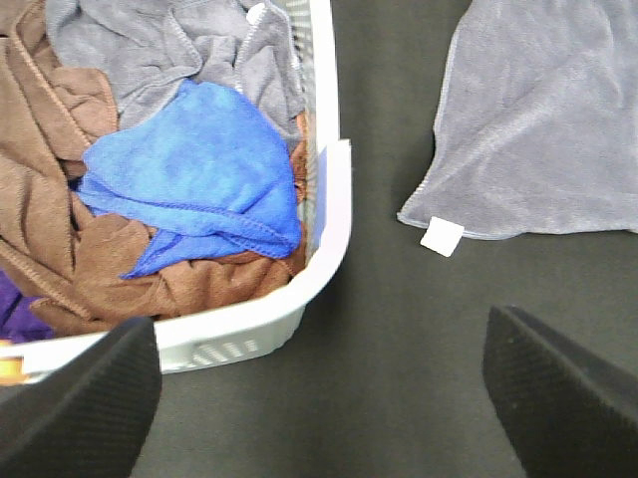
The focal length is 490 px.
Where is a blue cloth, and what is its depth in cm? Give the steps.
Location: (202, 171)
Edges: (77, 189), (289, 161)
Apparent span = √((289 - 77)² + (189 - 161)²) = 214 px
Real span ≈ 15.4 cm
Depth = focal length · real span / apparent span = 490 · 15.4 / 214 = 35.3 cm
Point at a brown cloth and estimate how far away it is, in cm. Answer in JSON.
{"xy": [65, 256], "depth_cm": 31.7}
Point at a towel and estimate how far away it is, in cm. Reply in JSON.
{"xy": [536, 121], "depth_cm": 44.3}
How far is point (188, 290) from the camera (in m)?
0.303
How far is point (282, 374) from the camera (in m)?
0.349
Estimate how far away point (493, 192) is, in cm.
41.3
